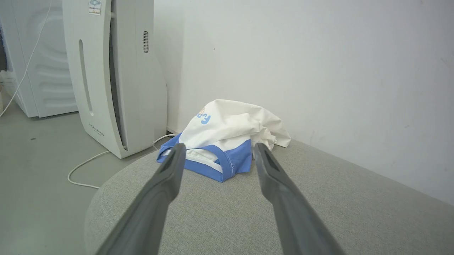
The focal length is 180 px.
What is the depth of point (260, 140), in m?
0.386
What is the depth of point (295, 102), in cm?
68.3
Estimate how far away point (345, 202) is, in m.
0.301
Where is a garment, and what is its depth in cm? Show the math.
Location: (232, 125)
Edges: (200, 111), (240, 172)
Size in the image = √((240 - 200)² + (172 - 111)²) = 73 px
Physical size ≈ 15.9 cm
Depth = focal length · physical size / size in the image = 180 · 15.9 / 73 = 39.2 cm
